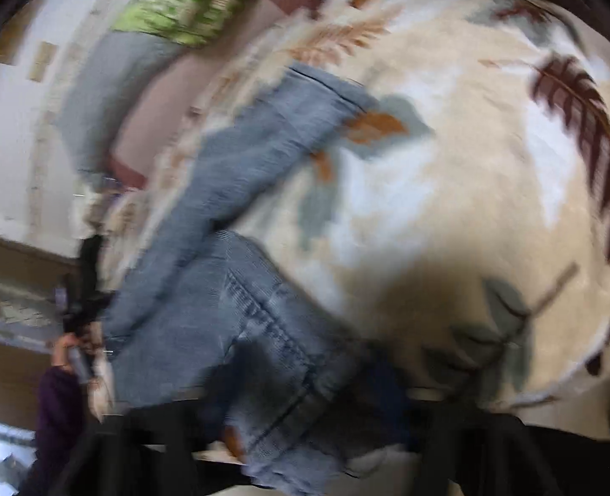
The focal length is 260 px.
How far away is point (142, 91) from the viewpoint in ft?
1.683

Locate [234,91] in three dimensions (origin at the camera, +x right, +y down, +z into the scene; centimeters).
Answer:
(-11.9, -27.6, 38.1)

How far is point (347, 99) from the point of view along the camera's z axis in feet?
0.564

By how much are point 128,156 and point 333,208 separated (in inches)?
31.04

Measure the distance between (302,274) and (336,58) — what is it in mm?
225

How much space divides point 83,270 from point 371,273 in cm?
113.1

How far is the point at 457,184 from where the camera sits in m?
0.109

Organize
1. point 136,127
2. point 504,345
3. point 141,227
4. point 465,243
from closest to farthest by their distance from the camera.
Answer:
1. point 504,345
2. point 465,243
3. point 141,227
4. point 136,127

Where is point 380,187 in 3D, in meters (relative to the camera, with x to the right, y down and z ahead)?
(0.041, -0.034, 0.137)

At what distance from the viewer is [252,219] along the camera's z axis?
0.681ft

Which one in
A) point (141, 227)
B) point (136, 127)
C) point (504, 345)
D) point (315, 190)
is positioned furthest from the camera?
point (136, 127)

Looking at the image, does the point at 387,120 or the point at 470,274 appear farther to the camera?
the point at 387,120

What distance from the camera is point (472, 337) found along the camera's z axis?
0.288ft

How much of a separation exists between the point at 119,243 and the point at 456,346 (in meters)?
0.850

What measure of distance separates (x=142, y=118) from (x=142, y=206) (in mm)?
268

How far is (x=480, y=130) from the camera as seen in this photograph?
3.91 inches

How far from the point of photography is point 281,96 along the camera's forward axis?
238 millimetres

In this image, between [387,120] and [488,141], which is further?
[387,120]

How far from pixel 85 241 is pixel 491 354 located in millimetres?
1216

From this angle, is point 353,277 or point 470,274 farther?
point 353,277

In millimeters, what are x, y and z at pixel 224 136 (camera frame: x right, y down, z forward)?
(-87, -124, 258)

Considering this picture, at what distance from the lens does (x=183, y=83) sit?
1.708 ft

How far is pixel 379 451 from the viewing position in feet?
0.298
